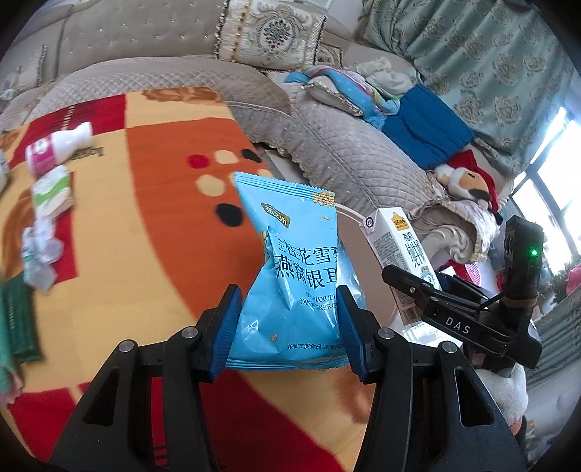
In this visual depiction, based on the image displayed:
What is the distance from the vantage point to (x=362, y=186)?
2.501ft

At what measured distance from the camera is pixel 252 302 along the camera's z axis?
10.5cm

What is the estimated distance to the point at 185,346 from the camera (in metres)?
0.067

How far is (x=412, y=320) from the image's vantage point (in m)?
0.173

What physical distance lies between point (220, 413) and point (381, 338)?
0.428 feet

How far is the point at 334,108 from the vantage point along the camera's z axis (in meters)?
0.904

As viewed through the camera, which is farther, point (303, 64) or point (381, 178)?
point (303, 64)

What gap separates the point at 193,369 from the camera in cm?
6.2

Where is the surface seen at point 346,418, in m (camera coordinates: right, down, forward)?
(0.052, 0.157, 0.142)

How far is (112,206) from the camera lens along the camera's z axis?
17.9 cm

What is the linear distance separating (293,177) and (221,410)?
1081mm

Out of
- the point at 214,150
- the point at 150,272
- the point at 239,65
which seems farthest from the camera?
the point at 239,65

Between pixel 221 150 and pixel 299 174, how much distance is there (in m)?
0.876

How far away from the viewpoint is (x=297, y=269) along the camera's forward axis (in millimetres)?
116

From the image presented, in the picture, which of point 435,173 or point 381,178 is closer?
point 381,178

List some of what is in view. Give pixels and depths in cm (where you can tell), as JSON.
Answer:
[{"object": "small white bottle", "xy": [56, 146]}, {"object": "blue snack bag", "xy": [294, 275], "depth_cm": 11.3}, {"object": "bright blanket", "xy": [145, 203], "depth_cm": 19.7}, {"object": "grey sofa", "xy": [345, 145], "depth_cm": 81.7}]

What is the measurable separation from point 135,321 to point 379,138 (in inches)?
38.34

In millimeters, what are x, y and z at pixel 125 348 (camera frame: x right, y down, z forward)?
(-62, 43, 61)
